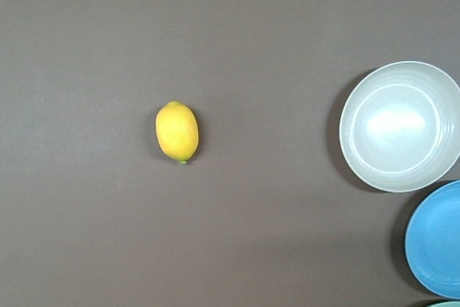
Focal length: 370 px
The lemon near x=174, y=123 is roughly 6 centimetres across.
